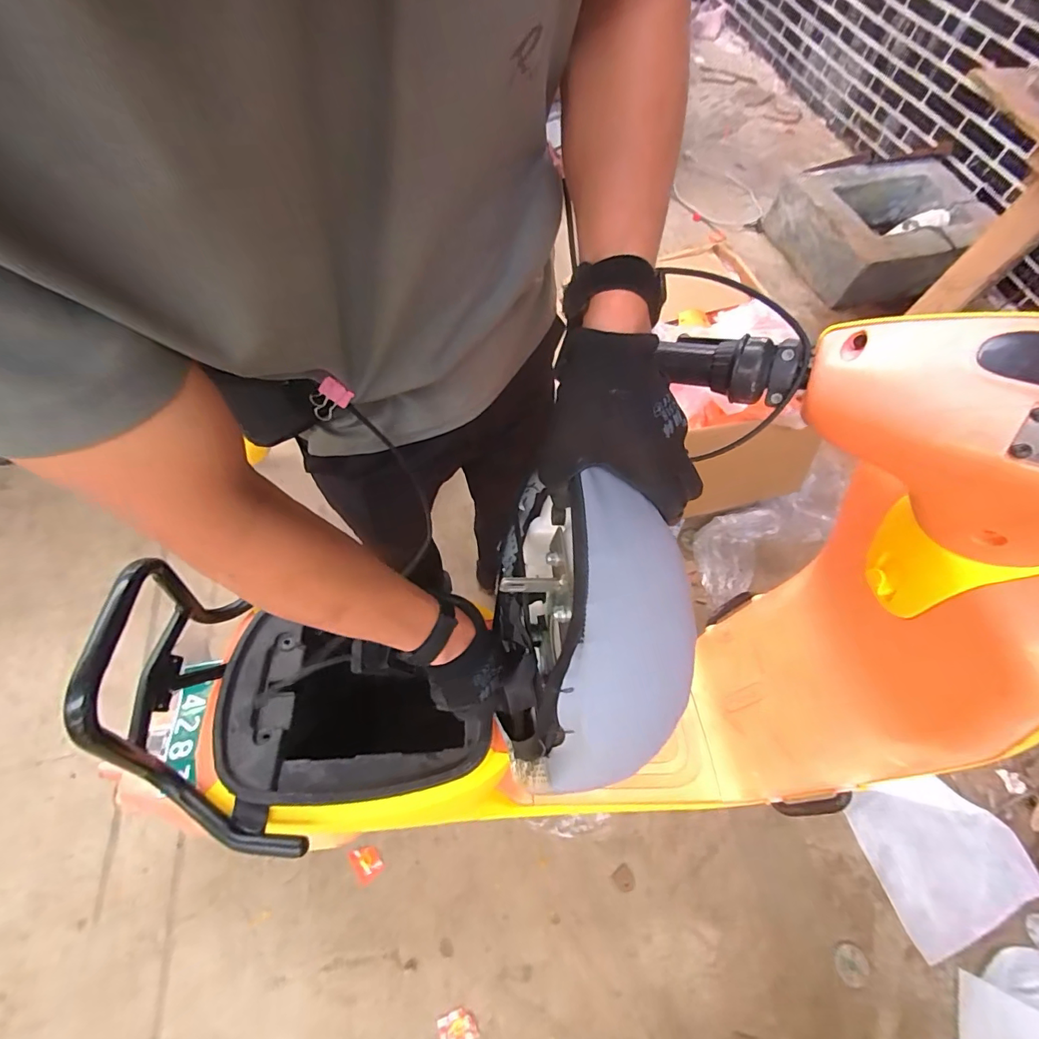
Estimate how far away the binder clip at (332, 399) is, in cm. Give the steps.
Endpoints: (345, 386), (317, 419)
Physical span: about 3.5 cm
Span in pixels = sqrt((345 - 317)^2 + (419 - 386)^2) = 43 px
Focal length: about 460 px
Distance from the camera = focal length * physical span / span in pixels = 460 * 3.5 / 43 = 37.4 cm
